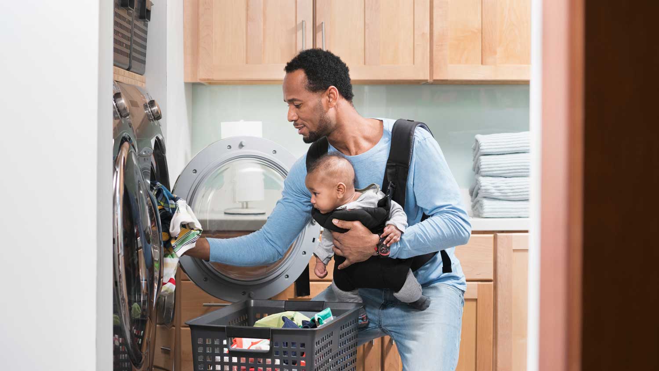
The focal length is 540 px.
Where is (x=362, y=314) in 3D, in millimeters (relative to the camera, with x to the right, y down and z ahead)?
(100, 390, 1646)

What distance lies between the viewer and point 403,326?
163 centimetres

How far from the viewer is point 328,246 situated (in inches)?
70.6

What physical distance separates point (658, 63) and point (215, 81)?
2.27 meters

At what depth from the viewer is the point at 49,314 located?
736mm

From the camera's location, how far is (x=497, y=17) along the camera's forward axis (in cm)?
247

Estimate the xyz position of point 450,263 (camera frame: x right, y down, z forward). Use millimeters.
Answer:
(383, 247, 1718)

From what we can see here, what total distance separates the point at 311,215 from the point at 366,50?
3.07 feet

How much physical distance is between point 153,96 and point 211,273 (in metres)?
0.78

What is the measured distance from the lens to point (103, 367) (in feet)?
2.50

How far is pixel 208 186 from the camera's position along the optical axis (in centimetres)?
213

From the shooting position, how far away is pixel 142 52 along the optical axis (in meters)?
2.12

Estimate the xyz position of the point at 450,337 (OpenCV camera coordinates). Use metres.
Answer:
(0.35, 0.45, 1.59)

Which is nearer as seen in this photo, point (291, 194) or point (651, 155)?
point (651, 155)

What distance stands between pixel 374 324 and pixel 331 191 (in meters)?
0.43

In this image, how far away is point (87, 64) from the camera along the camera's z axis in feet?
2.43

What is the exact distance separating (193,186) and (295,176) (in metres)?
0.46

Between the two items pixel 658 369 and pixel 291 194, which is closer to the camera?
pixel 658 369

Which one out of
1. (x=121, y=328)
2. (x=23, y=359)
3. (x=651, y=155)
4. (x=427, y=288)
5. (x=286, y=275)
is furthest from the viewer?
(x=286, y=275)

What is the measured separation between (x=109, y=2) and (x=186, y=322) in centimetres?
79

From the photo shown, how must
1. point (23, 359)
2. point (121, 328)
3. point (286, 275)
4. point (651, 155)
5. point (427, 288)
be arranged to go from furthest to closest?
point (286, 275) → point (427, 288) → point (121, 328) → point (23, 359) → point (651, 155)

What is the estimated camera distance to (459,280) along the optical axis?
174cm

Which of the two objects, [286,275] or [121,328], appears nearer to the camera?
[121,328]
